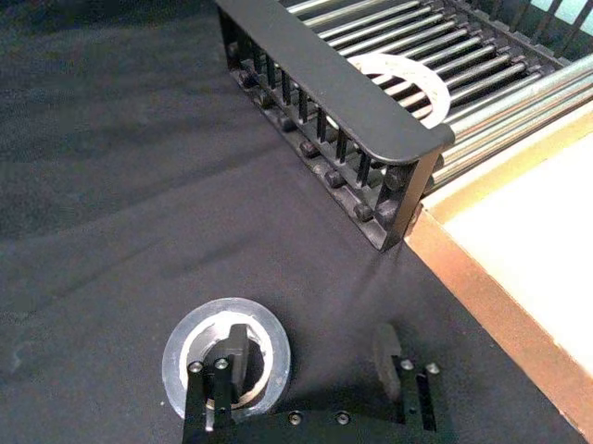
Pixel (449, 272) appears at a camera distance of 19.7 centimetres.
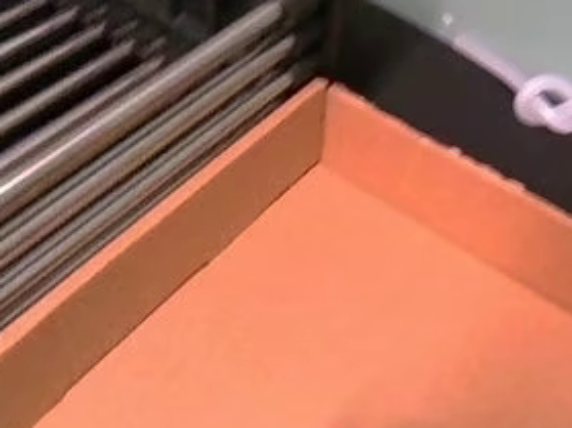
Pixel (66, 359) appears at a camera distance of 24.8 centimetres.
